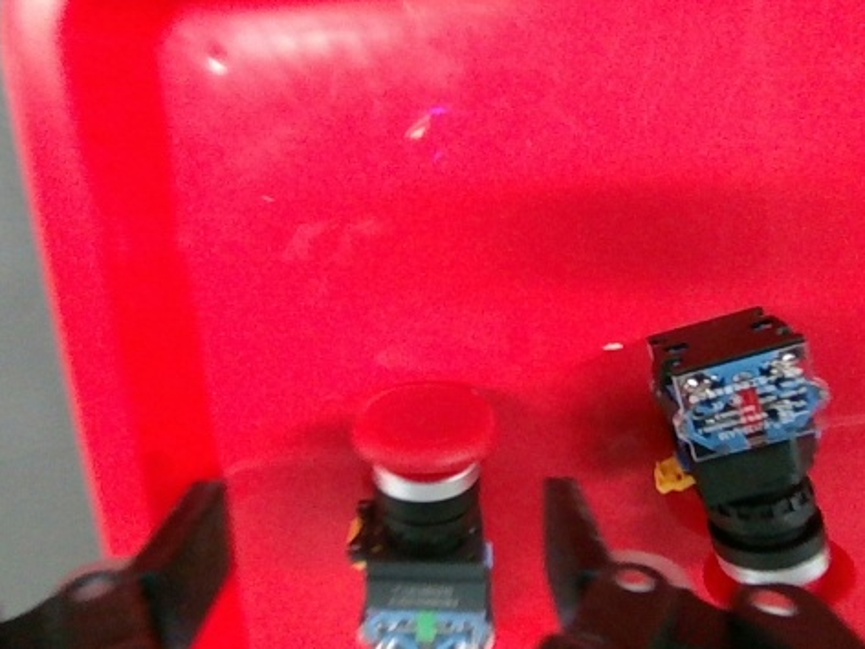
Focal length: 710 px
Q1. Is the gripper's aim off the red tray at x=484, y=114 by no more than 0.05 metres? Reply YES or NO.
A1. NO

Q2. Is the gripper's aim off the red-capped button at x=422, y=431 by no more than 0.03 metres? Reply YES or NO.
A2. YES

Q3. depth of the red tray at x=484, y=114
I need it in meters. Roughly is fine. Just the number.
A3. 0.18

Q4. How far must you still advance to be level with the red-capped button at x=422, y=431, in meters? Roughly is fine. Just the number.
A4. 0.03

